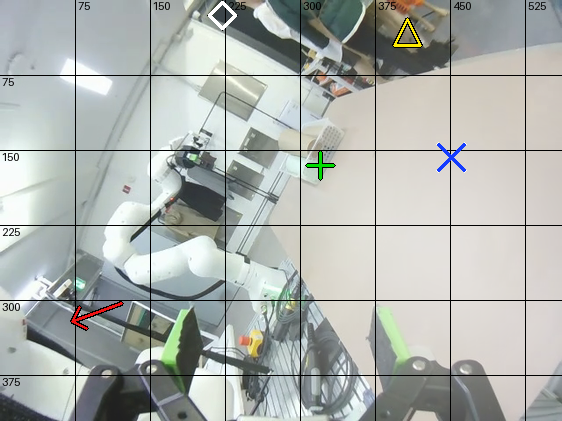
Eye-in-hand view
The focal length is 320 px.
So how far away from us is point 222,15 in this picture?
384 cm
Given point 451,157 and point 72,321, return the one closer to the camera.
Point 451,157
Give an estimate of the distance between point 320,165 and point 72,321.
347 cm
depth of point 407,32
209 cm
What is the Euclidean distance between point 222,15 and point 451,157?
454 cm
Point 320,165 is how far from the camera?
98 cm
